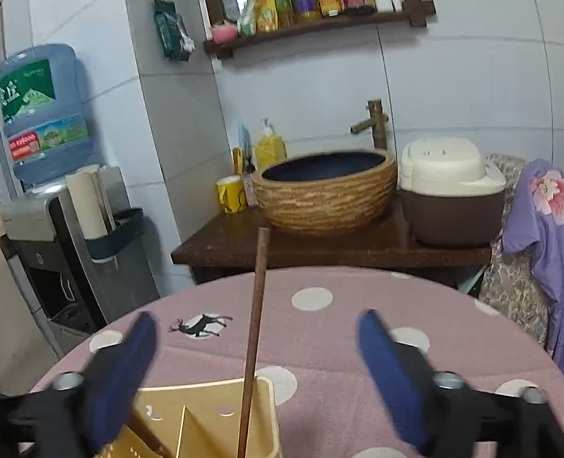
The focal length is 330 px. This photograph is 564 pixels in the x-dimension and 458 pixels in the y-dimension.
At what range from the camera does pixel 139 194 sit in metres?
0.889

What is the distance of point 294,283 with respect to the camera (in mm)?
613

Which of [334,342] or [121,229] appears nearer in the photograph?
[334,342]

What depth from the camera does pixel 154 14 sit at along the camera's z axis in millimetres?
757

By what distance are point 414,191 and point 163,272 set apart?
776mm

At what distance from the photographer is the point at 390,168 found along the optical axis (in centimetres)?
73.7

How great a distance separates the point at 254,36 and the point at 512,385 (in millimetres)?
1062

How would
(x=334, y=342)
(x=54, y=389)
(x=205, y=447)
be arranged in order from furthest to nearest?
(x=334, y=342) → (x=205, y=447) → (x=54, y=389)

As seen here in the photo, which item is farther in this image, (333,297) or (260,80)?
(260,80)

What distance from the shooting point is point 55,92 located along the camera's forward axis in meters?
0.650

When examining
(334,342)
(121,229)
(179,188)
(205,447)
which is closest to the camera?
(205,447)

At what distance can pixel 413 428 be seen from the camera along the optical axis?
0.215 feet

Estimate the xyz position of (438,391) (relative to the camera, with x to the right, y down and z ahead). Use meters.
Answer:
(0.040, 0.041, 0.069)

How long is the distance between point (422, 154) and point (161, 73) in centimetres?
71.9

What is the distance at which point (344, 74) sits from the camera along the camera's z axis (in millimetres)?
957

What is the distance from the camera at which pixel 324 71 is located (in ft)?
3.186

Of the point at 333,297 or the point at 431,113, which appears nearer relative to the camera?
the point at 333,297

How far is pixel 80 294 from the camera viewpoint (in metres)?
0.733

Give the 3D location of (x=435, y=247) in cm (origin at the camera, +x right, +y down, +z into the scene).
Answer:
(32.1, 3.9, 62.9)

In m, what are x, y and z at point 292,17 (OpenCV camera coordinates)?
(0.044, -0.652, 0.863)

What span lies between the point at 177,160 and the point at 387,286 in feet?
2.198

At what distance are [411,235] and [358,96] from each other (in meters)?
0.520

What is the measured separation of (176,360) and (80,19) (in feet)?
3.200
